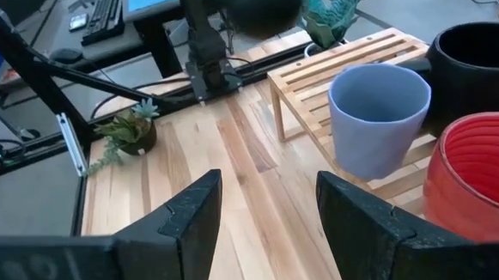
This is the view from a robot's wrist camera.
The red mug at <476, 193> lies roughly 0.15 metres from the fingertips.
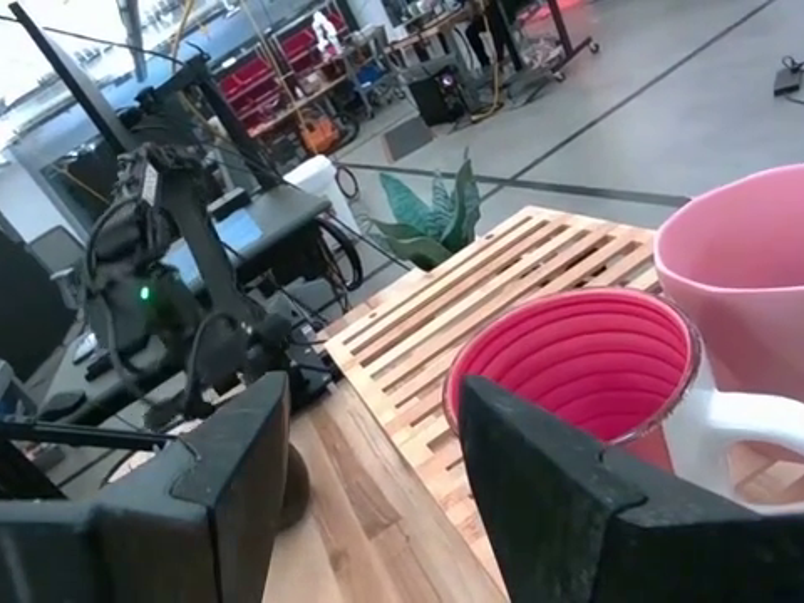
The handle at <747, 417> lies roughly 0.12 metres from the fingertips.
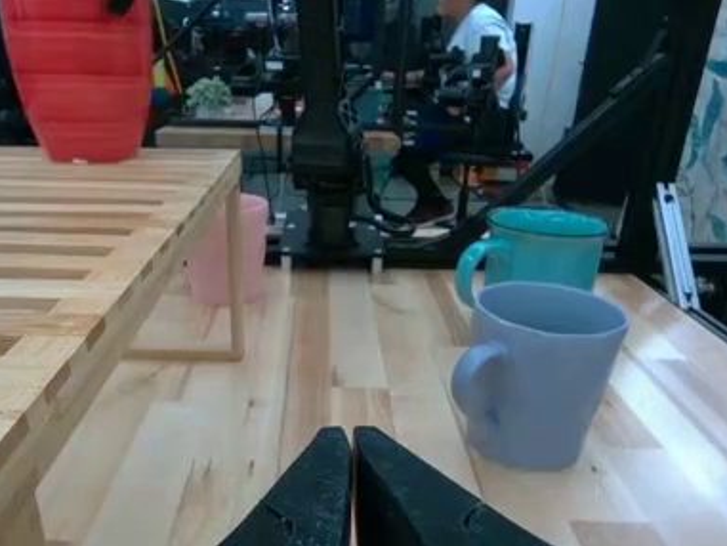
The handle at <479, 363> lies roughly 0.28 metres from the fingertips.
